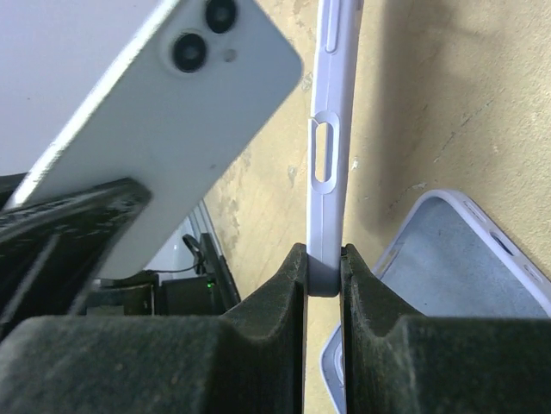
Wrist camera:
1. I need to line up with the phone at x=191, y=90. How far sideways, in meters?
left: 0.052 metres
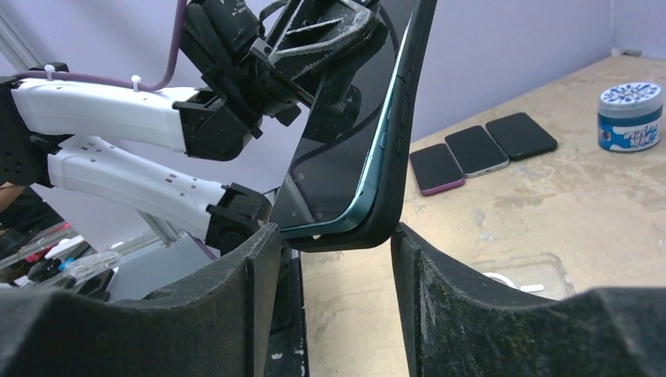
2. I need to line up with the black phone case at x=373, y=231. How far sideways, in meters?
right: 0.013 metres
